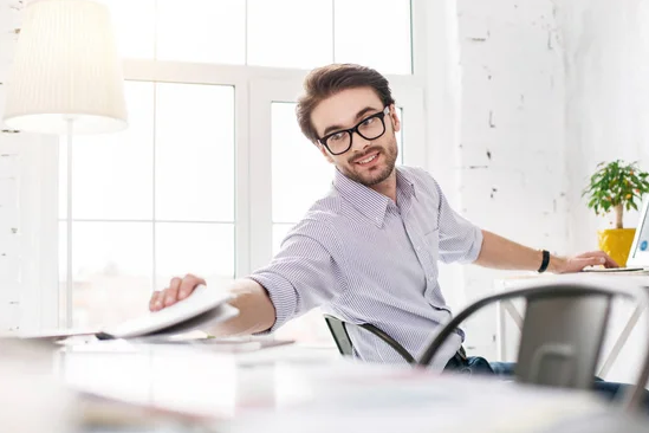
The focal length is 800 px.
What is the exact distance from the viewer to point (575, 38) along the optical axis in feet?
10.3

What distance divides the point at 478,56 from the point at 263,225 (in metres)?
1.05

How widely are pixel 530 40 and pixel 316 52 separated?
848mm

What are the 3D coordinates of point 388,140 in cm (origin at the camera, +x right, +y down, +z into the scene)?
(15, -18, 192)

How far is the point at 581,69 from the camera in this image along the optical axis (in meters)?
3.11

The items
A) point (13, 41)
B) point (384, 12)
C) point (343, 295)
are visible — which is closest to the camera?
point (343, 295)

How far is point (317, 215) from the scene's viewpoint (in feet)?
5.78

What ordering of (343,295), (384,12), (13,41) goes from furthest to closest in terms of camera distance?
(384,12), (13,41), (343,295)

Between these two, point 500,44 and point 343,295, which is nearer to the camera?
point 343,295

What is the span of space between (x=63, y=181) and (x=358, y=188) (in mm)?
1435

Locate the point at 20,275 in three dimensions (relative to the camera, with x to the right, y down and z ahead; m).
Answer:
(-1.00, 0.19, 2.66)

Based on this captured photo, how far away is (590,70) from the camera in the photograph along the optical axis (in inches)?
120

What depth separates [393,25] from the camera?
3.24 m

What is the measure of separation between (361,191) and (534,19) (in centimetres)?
171

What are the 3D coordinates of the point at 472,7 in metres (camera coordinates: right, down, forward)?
(0.57, -0.81, 3.09)

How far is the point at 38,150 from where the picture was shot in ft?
9.12

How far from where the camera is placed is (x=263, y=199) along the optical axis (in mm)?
2972

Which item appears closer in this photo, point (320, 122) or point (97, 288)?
point (320, 122)

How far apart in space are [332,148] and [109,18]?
93cm

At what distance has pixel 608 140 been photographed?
2927mm

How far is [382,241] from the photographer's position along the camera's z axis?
70.9 inches

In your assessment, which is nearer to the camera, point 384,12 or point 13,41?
point 13,41

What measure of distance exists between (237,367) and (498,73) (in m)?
2.83
